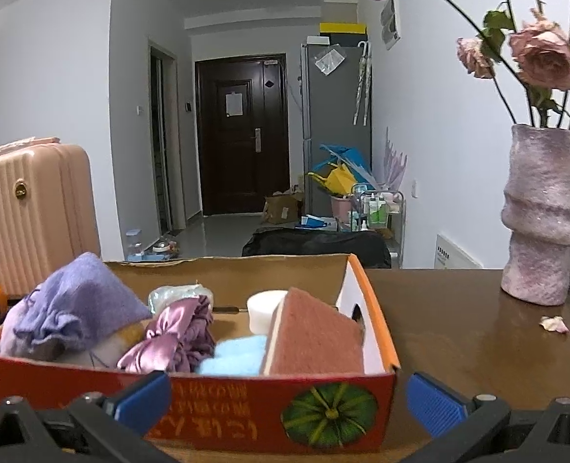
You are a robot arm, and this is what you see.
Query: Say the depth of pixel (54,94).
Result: Depth: 2.395 m.
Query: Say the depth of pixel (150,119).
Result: Depth: 3.300 m.
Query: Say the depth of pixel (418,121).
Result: Depth: 1.656 m.
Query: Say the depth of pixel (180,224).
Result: Depth: 4.028 m.
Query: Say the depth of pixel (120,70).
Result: Depth: 2.584 m.
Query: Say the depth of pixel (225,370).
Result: Depth: 0.258 m.
